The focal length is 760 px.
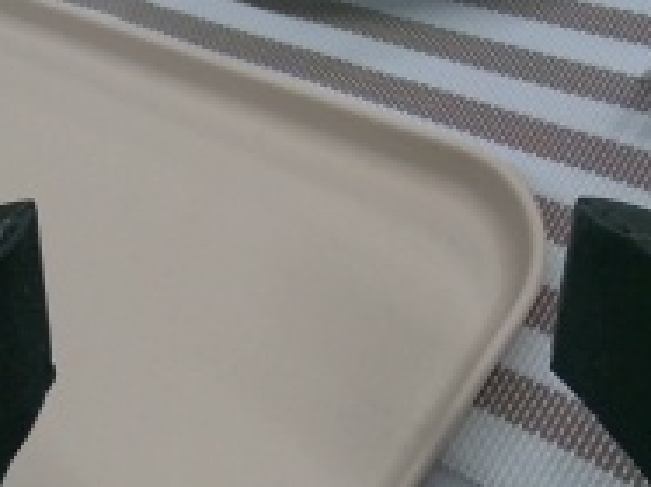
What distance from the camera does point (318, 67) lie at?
23.5 centimetres

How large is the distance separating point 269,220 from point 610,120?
0.091m

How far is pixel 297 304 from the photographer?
185 mm

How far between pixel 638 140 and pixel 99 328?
0.473 feet

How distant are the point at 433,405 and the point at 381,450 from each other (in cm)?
1.5

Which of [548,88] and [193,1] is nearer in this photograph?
[548,88]

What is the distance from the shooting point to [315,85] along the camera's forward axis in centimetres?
23.1

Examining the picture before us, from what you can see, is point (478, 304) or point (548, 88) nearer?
point (478, 304)

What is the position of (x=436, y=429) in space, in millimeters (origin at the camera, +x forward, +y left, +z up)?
(152, -22, -37)

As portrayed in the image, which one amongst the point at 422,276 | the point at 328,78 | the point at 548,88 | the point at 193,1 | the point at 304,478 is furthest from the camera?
the point at 193,1

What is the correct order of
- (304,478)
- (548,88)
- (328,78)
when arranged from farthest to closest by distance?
1. (328,78)
2. (548,88)
3. (304,478)

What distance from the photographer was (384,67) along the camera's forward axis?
0.229 m

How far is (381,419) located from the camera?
0.164 metres

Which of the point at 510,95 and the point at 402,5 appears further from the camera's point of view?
the point at 402,5

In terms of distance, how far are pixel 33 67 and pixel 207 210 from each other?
0.342 ft

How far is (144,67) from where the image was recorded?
0.806ft

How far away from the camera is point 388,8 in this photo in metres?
0.244

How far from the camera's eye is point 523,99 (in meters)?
0.211

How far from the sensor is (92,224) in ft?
0.701

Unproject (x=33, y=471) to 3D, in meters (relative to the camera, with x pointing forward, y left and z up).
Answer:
(0.173, 0.070, -0.055)

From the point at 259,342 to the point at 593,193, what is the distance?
88mm

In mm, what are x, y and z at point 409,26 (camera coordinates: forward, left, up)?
(237, -25, 67)
